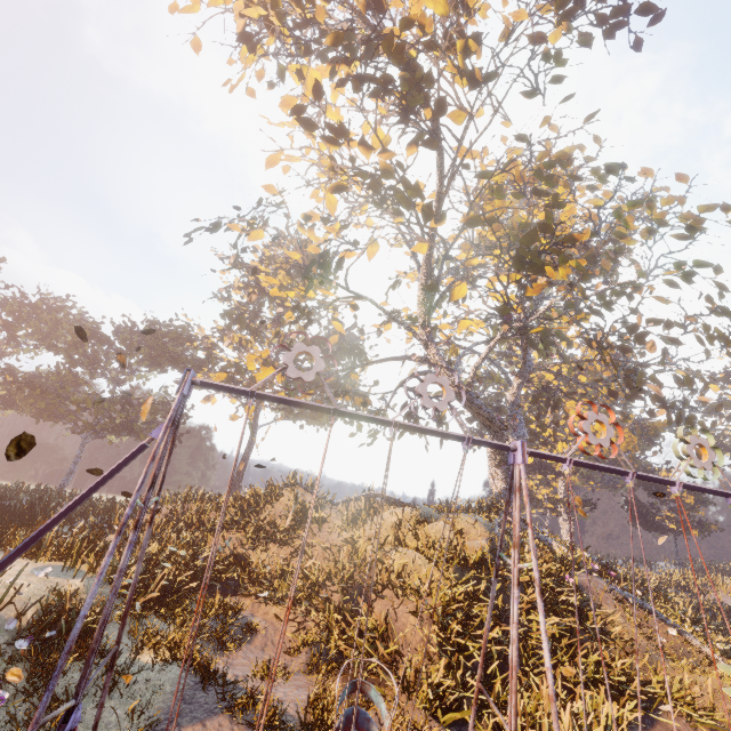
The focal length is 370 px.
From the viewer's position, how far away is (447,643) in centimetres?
1049

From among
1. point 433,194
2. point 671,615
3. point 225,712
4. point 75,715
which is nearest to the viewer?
point 75,715

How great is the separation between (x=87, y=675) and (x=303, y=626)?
32.0ft

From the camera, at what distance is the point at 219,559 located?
1620cm

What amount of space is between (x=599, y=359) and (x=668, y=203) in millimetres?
11709

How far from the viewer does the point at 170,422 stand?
18.1ft

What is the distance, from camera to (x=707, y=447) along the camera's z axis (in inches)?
308

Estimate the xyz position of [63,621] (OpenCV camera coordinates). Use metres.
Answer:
(-7.17, 6.08, 8.67)

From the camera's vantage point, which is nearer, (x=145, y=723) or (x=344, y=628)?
(x=145, y=723)

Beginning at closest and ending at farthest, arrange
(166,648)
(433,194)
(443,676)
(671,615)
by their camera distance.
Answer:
(166,648) < (443,676) < (671,615) < (433,194)

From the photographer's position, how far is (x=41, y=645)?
8.48 meters

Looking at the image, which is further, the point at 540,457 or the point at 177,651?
the point at 177,651

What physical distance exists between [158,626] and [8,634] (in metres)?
3.18

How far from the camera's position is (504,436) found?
71.1 ft

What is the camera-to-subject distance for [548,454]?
695 centimetres

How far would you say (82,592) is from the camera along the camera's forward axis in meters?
10.9

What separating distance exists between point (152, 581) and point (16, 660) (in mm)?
4498

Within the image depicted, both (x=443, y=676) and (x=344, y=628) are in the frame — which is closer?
(x=443, y=676)

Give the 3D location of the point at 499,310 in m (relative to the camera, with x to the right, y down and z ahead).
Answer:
(6.35, -2.62, 17.28)

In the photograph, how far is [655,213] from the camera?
15336 millimetres

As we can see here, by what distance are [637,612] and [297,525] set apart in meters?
14.7

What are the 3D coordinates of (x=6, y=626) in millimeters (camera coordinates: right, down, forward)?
(-7932, 5763, 8070)

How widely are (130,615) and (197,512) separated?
884 centimetres
